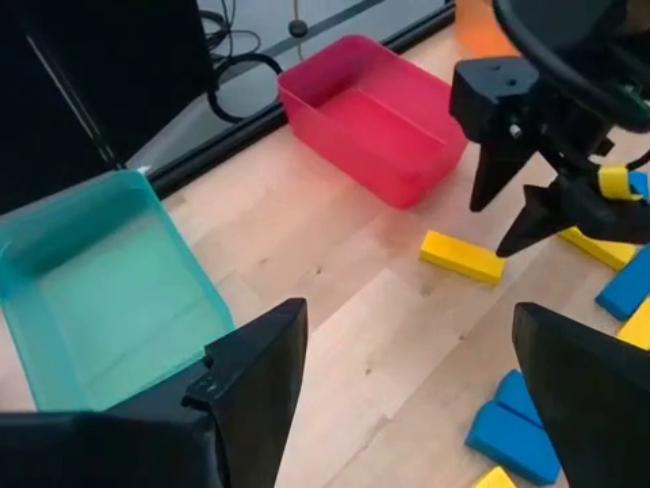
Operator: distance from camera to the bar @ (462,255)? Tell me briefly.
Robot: It's roughly 15.3 inches from the lens.
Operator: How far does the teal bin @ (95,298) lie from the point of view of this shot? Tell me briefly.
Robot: 15.5 inches, roughly.
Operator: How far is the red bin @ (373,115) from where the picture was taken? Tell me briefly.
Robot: The camera is 20.1 inches from the red bin @ (373,115).
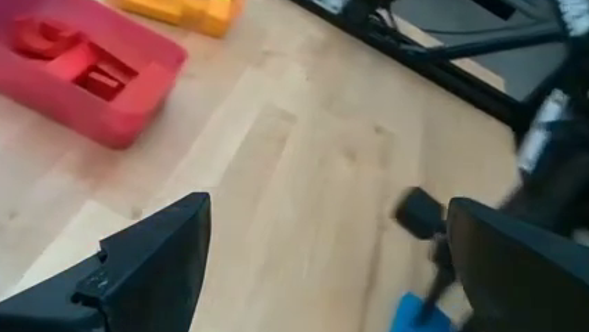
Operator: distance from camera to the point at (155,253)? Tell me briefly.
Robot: It's roughly 2.9 inches from the lens.
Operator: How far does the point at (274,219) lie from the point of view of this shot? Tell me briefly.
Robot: 19.0 inches, roughly.
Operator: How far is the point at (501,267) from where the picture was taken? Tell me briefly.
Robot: The camera is 3.4 inches from the point at (501,267).
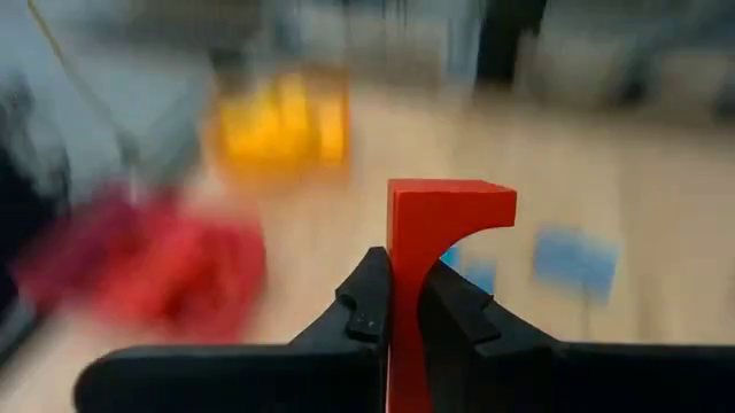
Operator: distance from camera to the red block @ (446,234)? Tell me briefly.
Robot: It's roughly 3.5 inches from the lens.
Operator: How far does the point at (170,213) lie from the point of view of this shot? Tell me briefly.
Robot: 15.0 inches, roughly.
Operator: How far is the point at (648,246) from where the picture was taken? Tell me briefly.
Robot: The camera is 16.2 inches from the point at (648,246).
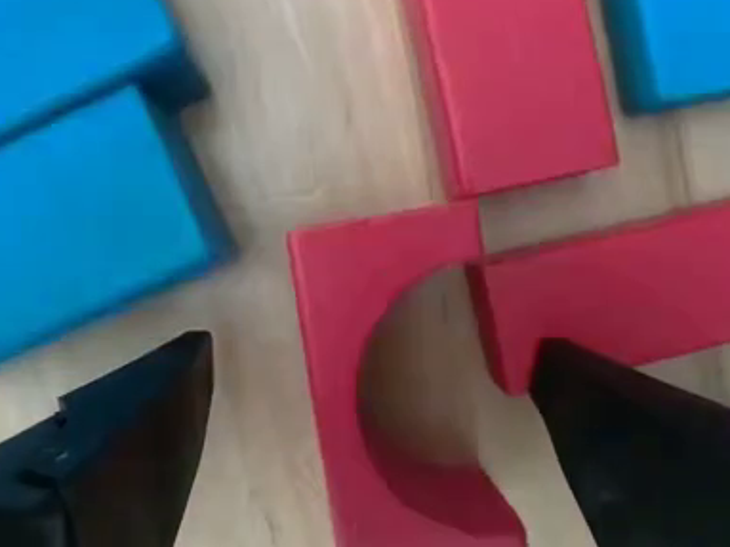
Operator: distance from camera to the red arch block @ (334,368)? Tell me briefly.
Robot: It's roughly 3.6 inches from the lens.
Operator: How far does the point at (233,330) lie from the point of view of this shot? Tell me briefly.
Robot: 4.3 inches, roughly.
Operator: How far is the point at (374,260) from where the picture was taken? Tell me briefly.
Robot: The camera is 3.6 inches from the point at (374,260).
